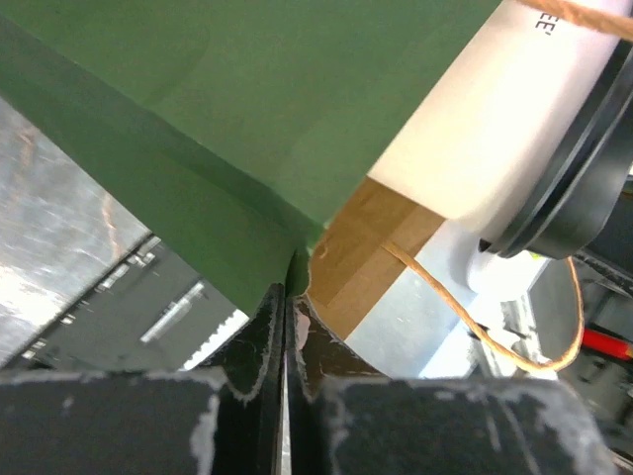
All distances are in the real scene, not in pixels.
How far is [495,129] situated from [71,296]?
1.055 feet

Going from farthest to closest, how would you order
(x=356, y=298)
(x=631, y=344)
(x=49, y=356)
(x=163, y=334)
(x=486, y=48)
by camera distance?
(x=631, y=344) → (x=163, y=334) → (x=49, y=356) → (x=356, y=298) → (x=486, y=48)

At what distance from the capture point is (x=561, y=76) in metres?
0.103

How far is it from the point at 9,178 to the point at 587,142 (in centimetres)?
32.1

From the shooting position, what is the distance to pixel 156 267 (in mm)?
357

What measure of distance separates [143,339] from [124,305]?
38 mm

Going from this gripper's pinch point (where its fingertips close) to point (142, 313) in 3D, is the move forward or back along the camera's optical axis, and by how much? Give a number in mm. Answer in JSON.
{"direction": "forward", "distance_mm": 208}

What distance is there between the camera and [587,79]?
3.96 inches

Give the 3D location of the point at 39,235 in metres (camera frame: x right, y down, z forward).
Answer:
(-0.200, -0.002, 0.294)

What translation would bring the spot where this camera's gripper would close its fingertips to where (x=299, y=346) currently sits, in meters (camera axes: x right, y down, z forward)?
(0.007, 0.004, -0.059)

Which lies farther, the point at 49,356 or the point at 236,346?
the point at 49,356

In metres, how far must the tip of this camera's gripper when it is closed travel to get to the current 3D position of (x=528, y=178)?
0.082

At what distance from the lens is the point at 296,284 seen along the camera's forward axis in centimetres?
12.9

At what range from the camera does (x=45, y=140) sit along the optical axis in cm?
28.2

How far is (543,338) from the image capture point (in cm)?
103.6

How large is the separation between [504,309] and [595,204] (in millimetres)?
763

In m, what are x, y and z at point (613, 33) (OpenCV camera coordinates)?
(0.065, -0.045, 0.097)

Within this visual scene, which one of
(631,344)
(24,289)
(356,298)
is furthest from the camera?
(631,344)

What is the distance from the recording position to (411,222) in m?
0.186

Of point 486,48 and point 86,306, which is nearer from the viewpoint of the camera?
point 486,48

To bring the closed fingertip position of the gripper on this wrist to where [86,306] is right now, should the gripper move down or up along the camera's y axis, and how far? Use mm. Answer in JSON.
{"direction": "down", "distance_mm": 35}

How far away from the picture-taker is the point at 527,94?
0.349ft

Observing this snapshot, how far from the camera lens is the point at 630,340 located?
143.67 inches

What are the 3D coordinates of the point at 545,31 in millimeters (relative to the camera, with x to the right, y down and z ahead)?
(54, -49, 105)

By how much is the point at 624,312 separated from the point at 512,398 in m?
4.502

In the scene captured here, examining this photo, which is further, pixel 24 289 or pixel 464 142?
pixel 24 289

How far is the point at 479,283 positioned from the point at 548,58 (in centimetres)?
64.1
